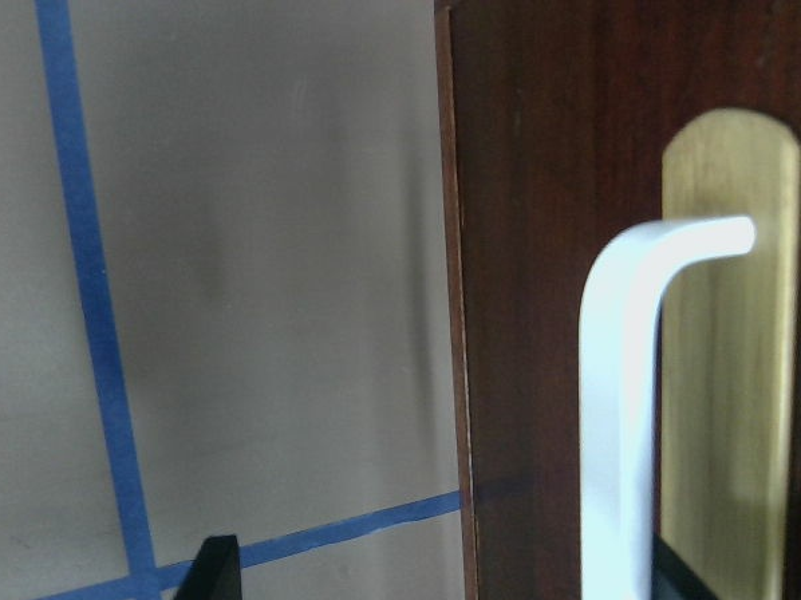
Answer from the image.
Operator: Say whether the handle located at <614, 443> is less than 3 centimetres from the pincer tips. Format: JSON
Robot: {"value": false}
